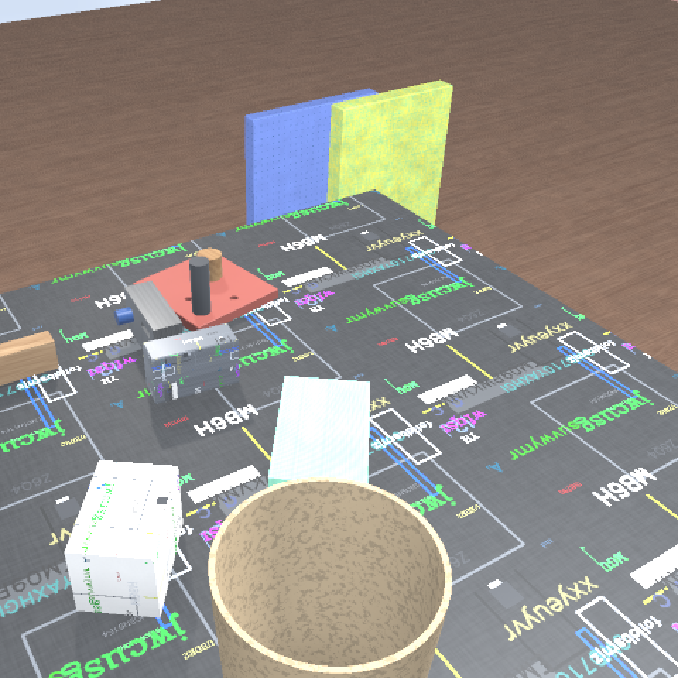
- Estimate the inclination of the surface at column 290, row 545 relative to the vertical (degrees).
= 3
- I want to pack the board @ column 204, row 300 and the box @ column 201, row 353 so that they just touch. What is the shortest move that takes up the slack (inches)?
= 1.6
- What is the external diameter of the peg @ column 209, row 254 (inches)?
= 0.8
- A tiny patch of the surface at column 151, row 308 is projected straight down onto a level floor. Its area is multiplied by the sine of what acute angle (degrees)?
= 90
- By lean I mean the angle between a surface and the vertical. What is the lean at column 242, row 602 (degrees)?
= 4
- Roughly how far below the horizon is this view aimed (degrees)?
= 35
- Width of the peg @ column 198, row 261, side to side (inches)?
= 0.6
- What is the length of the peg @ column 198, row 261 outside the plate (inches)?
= 1.7
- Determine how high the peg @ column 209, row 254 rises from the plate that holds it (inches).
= 0.8
